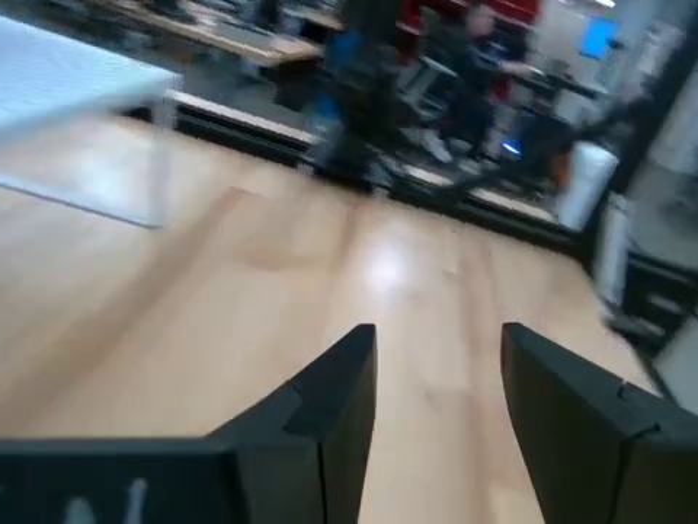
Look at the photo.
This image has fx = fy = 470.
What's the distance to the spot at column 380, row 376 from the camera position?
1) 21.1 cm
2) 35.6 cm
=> 2
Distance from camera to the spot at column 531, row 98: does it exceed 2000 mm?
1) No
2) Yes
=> 2
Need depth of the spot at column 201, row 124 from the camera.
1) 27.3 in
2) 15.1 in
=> 1
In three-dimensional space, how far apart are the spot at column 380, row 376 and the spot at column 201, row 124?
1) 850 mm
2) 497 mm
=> 2
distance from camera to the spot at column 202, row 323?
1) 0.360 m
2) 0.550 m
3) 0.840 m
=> 1
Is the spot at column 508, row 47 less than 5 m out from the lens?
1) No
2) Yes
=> 2
